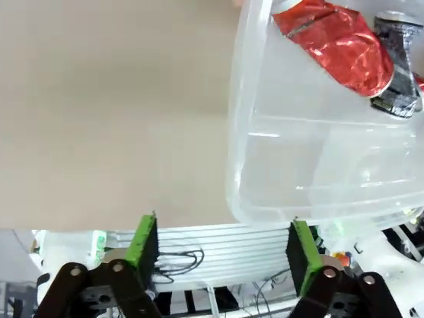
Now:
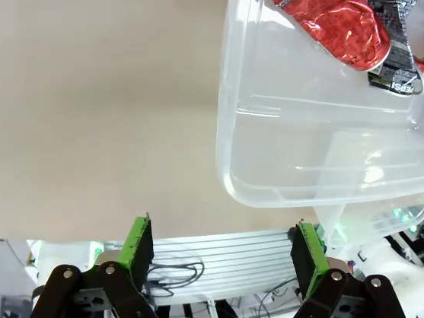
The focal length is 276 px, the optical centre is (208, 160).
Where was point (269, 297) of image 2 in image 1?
[268, 284]
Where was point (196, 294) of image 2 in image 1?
[196, 281]
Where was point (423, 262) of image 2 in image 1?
[422, 255]
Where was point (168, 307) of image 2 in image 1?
[170, 294]
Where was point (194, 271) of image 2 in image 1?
[194, 259]
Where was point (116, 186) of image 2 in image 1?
[118, 179]
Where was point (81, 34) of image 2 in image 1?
[82, 35]
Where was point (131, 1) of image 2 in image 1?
[130, 1]
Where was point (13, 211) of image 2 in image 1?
[19, 202]
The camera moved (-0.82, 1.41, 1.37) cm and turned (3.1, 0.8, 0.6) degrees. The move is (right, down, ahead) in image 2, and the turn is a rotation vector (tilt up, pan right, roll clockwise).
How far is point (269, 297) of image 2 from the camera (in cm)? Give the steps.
Same point in image 1: (268, 284)
Lens distortion: too large to triangulate
Depth by eye ≈ 95.2 cm
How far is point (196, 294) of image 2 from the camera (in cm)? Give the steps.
Same point in image 1: (196, 281)
Lens distortion: too large to triangulate
Depth by eye ≈ 84.9 cm
